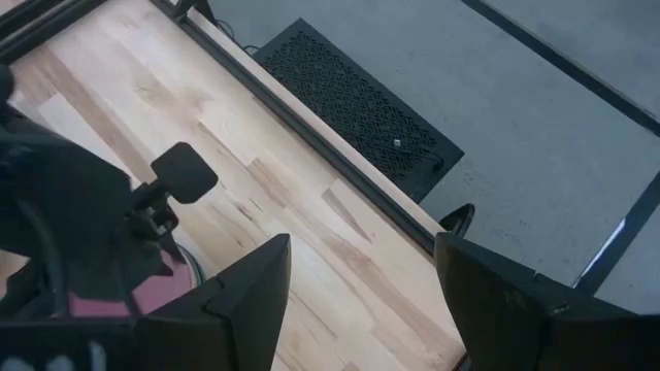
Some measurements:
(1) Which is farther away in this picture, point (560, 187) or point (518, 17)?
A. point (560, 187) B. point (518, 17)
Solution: B
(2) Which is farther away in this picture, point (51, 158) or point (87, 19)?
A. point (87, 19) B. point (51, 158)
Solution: A
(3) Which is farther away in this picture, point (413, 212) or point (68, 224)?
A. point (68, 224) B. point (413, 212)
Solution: B
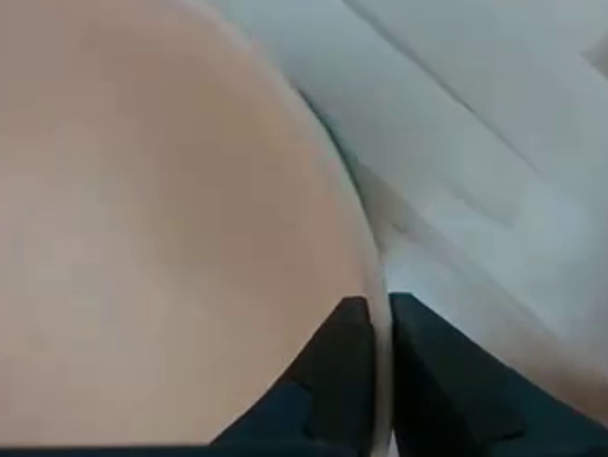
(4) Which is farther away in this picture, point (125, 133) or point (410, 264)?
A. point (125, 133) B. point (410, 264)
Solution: B
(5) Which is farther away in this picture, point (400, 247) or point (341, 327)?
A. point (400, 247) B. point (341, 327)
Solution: A
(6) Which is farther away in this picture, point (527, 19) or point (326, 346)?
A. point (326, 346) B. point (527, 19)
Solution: B
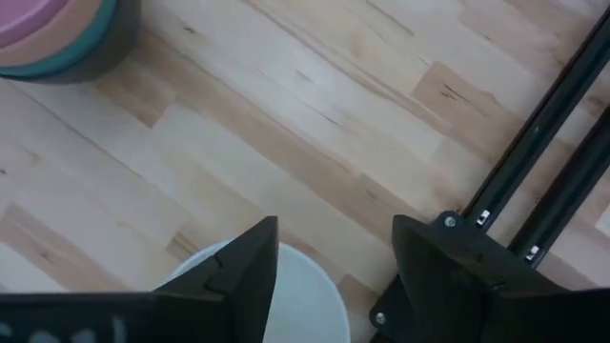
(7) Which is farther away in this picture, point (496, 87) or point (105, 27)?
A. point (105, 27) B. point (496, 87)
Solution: B
